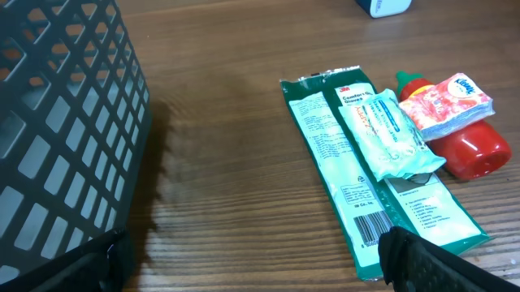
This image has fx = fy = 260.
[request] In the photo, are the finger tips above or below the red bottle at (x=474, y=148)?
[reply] below
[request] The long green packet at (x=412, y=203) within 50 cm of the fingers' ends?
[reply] yep
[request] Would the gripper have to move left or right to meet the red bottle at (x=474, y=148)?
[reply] right
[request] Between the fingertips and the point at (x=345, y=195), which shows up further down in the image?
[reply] the fingertips
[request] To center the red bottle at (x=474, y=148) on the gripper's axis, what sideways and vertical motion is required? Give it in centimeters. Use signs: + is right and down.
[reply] [22.4, 5.0]
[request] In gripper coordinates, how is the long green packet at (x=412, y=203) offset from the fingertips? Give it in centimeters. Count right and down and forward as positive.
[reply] [16.4, 10.7, 15.7]
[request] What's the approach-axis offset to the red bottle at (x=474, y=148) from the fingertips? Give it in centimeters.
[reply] 17.4
